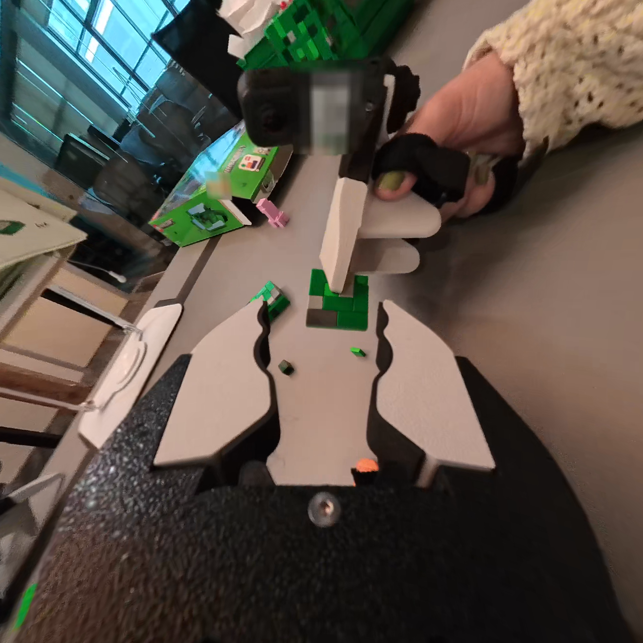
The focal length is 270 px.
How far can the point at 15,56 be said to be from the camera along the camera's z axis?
4176 millimetres

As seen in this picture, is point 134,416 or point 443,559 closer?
point 443,559

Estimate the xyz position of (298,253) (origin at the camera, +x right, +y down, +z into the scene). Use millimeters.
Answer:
(-26, -80, 315)

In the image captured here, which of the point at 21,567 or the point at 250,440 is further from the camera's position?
the point at 21,567

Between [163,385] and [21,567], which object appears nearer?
[163,385]

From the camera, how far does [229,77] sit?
1139 mm

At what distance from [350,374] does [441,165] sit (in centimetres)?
13.6

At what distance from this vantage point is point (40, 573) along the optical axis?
1.013ft

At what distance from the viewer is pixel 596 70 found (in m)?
0.137

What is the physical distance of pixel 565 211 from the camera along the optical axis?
0.534ft

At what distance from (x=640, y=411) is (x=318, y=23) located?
0.405m

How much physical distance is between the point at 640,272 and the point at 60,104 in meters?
7.400

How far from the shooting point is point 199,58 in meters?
1.078

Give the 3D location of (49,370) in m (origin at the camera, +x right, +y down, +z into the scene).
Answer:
(-2.810, 0.510, 2.786)

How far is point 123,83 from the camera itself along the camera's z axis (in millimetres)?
4526

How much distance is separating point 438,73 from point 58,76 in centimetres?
708.1

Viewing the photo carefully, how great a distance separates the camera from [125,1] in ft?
11.829
